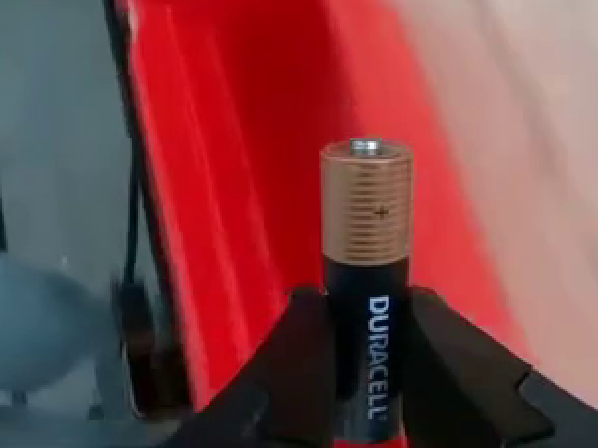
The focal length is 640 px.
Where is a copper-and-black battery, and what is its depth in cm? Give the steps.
Position in the image: (366, 166)
Endpoints: (366, 140), (366, 443)
Size in the image = 443 − 140 = 303 px
Real size ≈ 4.7 cm
Distance from the camera = focal length × real size ÷ size in the image = 640 × 4.7 ÷ 303 = 9.9 cm
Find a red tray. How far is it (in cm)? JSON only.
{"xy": [274, 67], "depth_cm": 34.8}
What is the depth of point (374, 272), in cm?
9.6
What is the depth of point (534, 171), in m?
0.28
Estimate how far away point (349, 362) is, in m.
0.10
